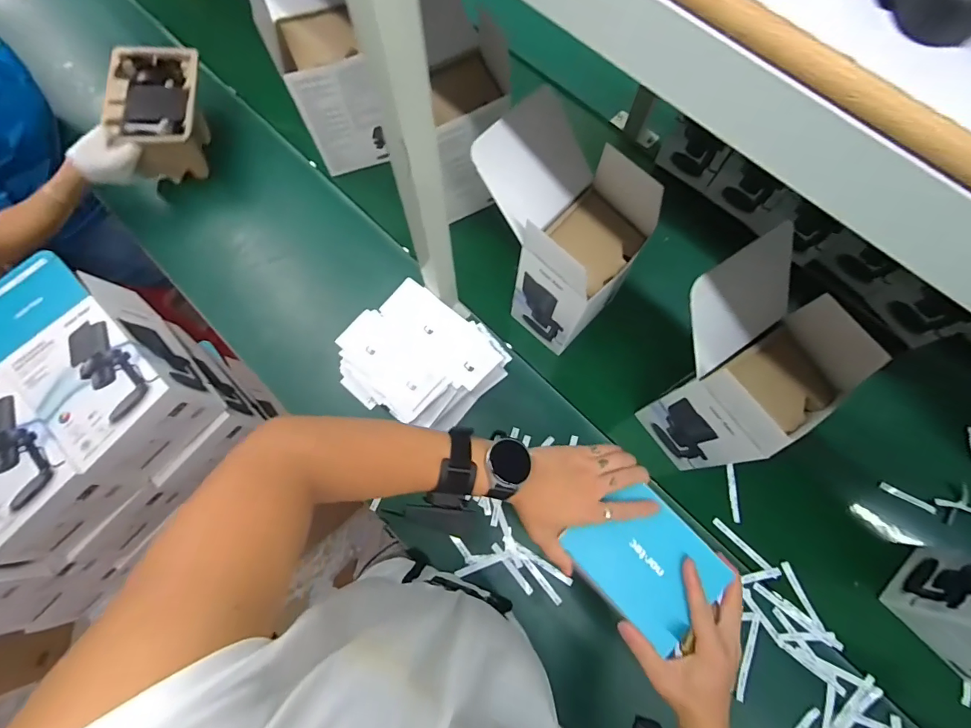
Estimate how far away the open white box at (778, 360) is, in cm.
58.7
